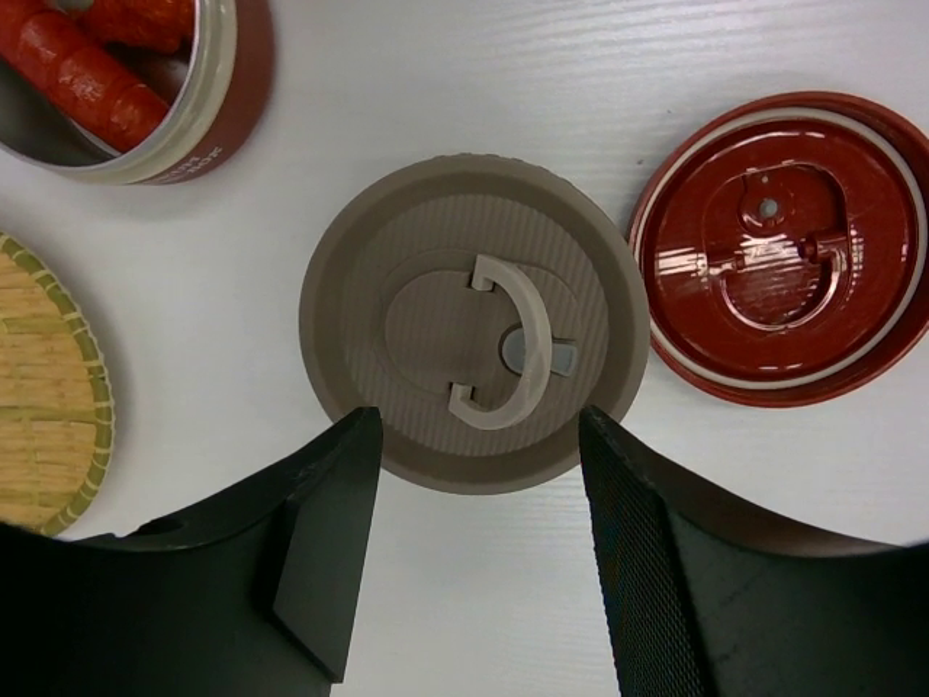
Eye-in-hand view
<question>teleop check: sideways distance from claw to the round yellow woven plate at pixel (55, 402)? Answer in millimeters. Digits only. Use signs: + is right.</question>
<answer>-208</answer>
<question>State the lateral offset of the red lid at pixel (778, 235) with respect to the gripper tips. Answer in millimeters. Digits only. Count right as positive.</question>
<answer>117</answer>
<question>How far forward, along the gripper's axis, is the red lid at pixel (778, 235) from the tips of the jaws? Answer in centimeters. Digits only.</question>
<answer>9.4</answer>
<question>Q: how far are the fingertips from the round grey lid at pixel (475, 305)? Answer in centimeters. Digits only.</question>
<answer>4.7</answer>
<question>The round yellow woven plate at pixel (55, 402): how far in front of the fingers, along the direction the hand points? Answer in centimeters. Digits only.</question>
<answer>7.5</answer>
